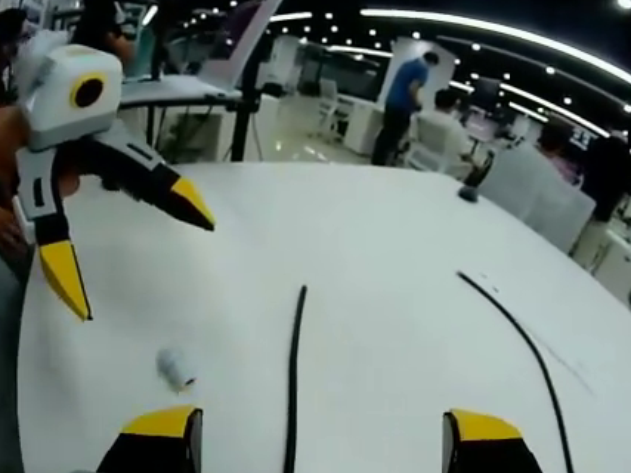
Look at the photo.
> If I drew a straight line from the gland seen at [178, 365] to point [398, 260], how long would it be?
0.336 m
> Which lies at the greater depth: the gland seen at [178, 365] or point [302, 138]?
point [302, 138]
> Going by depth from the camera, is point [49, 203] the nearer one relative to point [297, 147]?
yes
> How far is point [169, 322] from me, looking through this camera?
0.251 m
